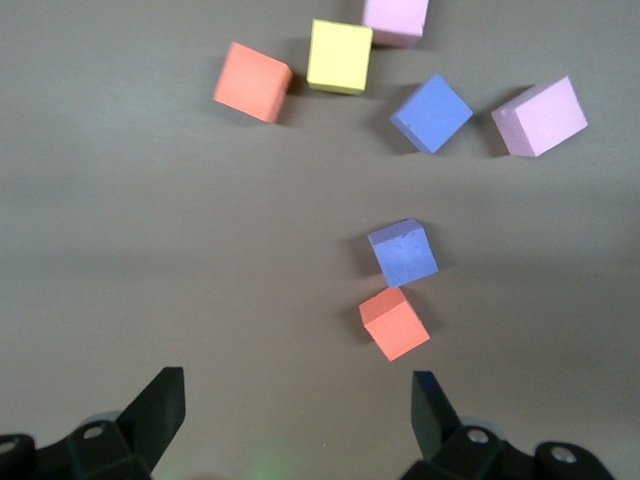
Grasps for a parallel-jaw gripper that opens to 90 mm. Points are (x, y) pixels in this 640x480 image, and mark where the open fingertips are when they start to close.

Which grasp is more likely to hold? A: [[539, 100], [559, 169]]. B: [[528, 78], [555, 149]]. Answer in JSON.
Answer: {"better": "B", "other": "finger_hits_object"}

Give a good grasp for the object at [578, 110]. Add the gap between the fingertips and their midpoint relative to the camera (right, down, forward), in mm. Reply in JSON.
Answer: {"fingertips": [[525, 81], [545, 153]], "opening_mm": 86, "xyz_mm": [246, -145, 443]}

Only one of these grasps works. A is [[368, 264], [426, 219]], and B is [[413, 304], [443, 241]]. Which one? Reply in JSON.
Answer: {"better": "A", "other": "slips"}

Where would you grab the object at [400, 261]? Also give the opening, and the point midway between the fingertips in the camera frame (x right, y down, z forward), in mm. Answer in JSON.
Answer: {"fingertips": [[369, 263], [432, 239]], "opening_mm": 83, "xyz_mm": [97, 9, 486]}

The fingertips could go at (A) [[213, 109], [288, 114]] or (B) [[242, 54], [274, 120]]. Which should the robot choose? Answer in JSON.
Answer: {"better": "A", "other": "finger_hits_object"}

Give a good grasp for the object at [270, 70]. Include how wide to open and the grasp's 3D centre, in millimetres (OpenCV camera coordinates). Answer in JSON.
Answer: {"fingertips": [[220, 71], [289, 101]], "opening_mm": 83, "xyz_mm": [-77, -178, 437]}

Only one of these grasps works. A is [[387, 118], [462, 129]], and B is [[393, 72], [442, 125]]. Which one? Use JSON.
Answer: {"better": "A", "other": "finger_hits_object"}

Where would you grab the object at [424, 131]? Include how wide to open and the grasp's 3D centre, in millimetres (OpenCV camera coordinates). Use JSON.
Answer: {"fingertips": [[402, 89], [451, 141]], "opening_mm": 82, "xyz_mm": [119, -147, 443]}

